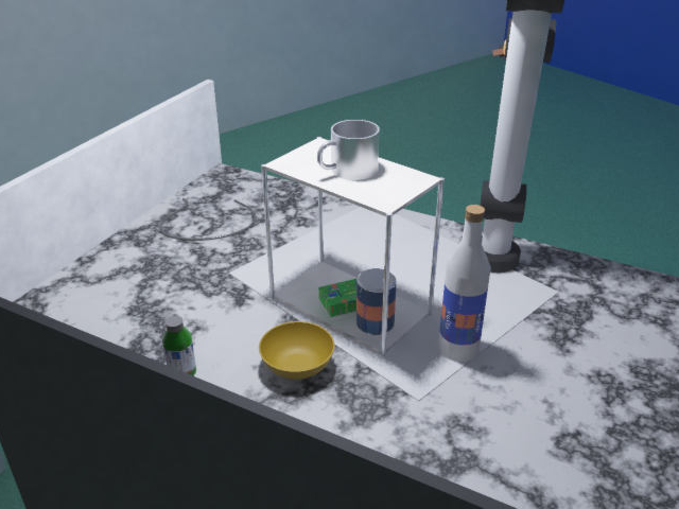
- distance between the bottle at (x=465, y=293) and the can at (x=373, y=301) (feet): 0.6
- straight-line distance the bowl at (x=296, y=349) to the spot at (x=324, y=349) (feet): 0.2
- distance between the spot at (x=395, y=341) and the spot at (x=423, y=192) (feet): 1.0
- range to the bottle at (x=465, y=293) (feet): 4.0
